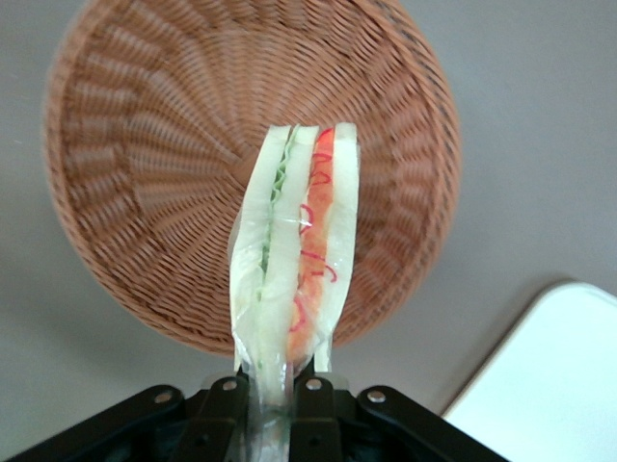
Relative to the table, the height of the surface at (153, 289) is four centimetres.
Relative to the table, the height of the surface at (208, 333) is five centimetres.
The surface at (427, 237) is six centimetres above the table.
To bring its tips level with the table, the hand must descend seventeen centimetres.
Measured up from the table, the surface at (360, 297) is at four centimetres.
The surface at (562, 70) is zero centimetres above the table.
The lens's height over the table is thirty-one centimetres.
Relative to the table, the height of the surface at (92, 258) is five centimetres.
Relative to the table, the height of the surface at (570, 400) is zero centimetres.
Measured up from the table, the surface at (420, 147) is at four centimetres.
